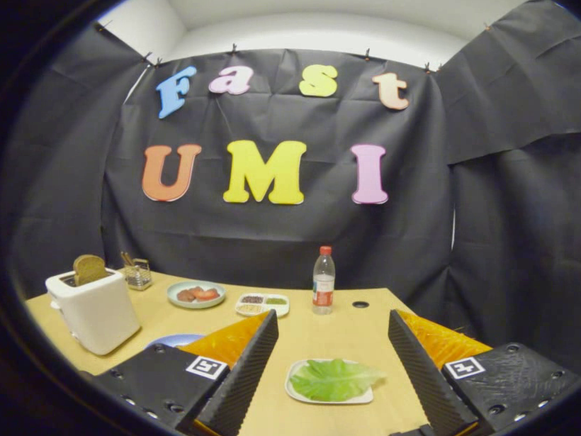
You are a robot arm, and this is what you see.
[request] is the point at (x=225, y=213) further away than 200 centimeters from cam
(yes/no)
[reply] no
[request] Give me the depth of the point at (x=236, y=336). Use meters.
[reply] 0.110 meters
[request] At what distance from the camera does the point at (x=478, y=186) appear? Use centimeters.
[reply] 67.5 centimeters
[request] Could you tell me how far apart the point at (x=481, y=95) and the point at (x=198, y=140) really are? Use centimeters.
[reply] 130.7 centimeters
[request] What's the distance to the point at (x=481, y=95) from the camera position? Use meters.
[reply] 0.556 meters
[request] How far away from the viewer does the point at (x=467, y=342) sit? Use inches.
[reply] 2.9 inches
